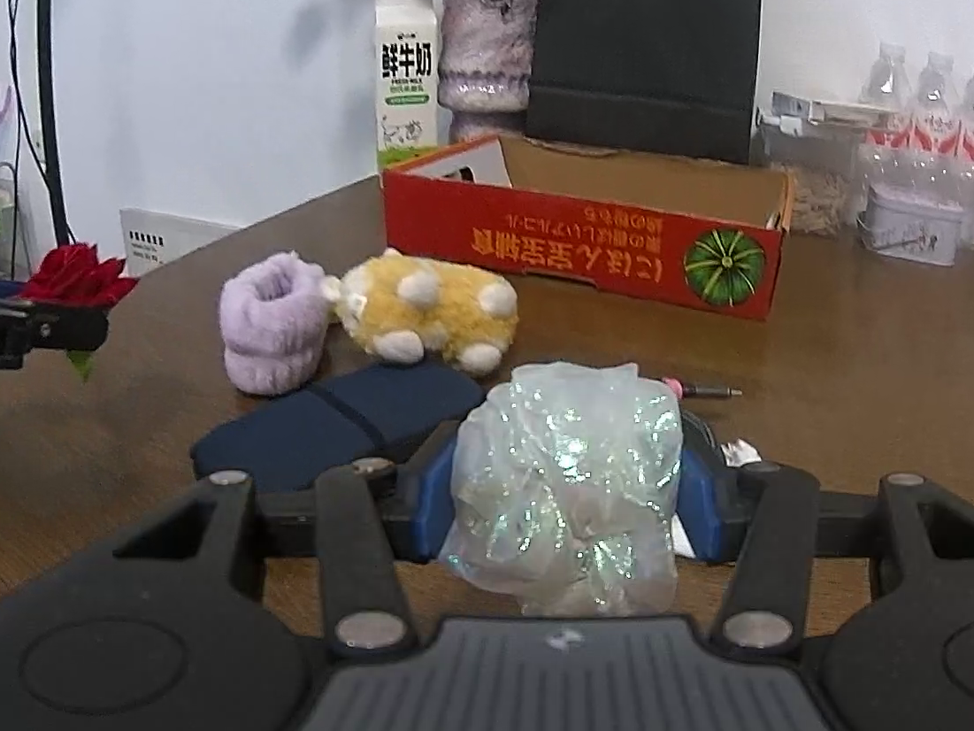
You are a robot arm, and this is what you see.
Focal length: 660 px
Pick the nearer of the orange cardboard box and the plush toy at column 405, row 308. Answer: The plush toy.
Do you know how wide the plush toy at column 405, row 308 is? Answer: Approximately 5.3 cm.
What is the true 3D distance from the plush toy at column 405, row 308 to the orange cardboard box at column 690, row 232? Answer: Approximately 22.5 cm.
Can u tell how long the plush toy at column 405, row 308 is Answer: Approximately 10.5 cm.
